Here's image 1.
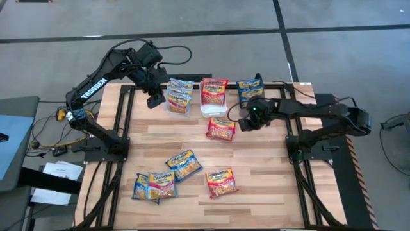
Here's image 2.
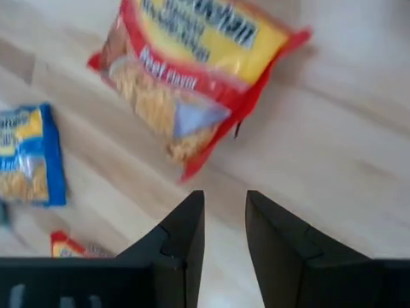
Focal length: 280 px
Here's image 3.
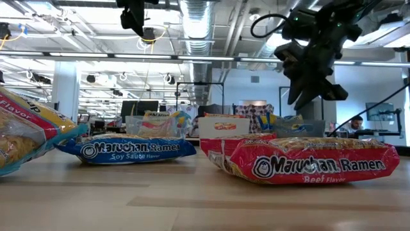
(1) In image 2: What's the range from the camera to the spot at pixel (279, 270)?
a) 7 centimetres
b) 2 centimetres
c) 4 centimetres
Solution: a)
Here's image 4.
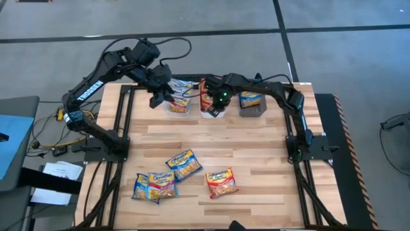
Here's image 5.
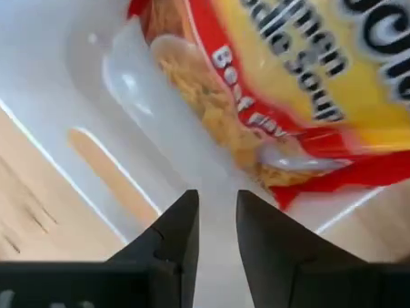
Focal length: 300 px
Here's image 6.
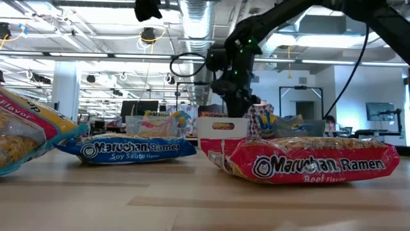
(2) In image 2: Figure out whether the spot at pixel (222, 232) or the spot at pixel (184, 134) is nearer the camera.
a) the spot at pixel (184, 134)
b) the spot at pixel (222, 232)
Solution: a)
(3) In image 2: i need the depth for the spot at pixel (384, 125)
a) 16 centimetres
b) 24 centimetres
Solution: a)
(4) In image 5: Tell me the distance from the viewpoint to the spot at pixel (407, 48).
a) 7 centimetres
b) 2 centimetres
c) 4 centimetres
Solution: a)
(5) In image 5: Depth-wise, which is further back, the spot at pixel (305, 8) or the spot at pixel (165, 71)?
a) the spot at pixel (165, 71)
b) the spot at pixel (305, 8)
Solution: a)
